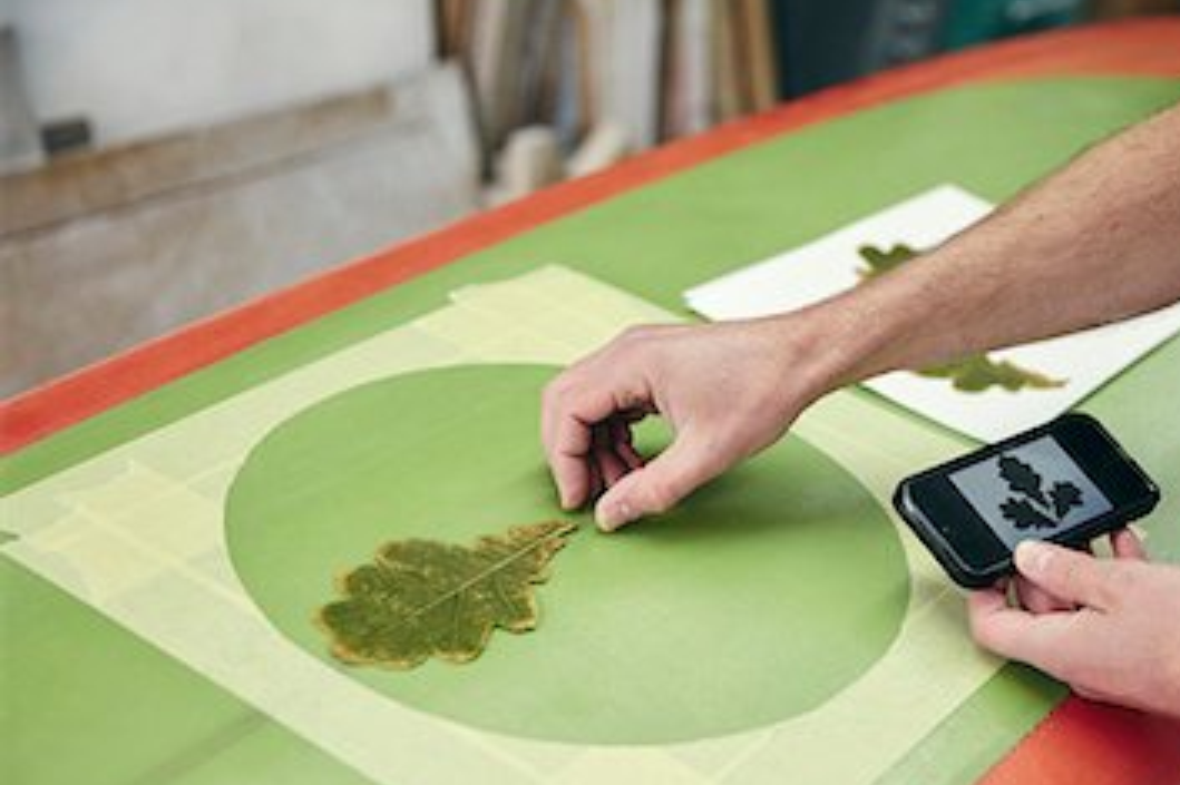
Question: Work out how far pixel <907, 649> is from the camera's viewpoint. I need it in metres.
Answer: About 1.054 metres

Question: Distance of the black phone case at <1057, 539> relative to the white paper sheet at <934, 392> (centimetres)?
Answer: About 21.7 centimetres

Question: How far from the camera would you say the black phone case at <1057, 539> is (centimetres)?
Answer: About 105.4 centimetres

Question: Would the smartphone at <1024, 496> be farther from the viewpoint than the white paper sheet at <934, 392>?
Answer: No

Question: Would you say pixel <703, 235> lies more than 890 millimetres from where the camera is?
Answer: Yes

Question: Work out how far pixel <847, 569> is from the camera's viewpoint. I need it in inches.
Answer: About 43.3 inches

